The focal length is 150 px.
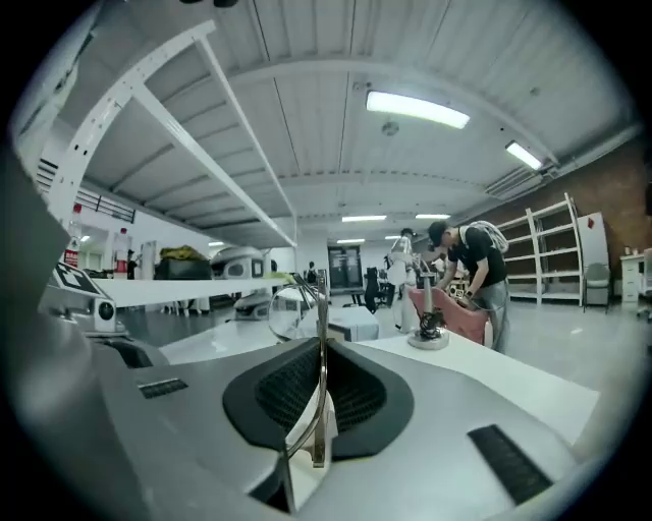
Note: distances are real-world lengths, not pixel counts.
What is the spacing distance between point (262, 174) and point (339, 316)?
1363 mm

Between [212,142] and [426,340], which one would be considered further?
[212,142]

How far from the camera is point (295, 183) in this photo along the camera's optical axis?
2.573m

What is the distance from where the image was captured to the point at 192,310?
268.2cm

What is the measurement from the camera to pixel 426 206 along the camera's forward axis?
399.6 cm

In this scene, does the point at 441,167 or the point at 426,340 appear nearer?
the point at 426,340

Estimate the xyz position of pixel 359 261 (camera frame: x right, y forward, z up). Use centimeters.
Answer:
(96.0, 458.3, -2.1)

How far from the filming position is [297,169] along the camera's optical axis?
2.422 meters

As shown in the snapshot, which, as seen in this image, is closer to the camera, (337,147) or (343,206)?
(337,147)

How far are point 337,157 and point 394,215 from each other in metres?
2.904

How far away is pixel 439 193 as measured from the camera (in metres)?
3.239

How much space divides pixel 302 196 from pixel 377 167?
172.6cm

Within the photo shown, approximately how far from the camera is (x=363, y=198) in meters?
3.590

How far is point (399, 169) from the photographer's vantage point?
249.7cm

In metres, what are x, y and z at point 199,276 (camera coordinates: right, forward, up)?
(-0.695, 0.690, -0.087)

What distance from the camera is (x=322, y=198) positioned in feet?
11.417

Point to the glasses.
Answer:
[290, 313]

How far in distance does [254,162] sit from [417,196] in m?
3.945
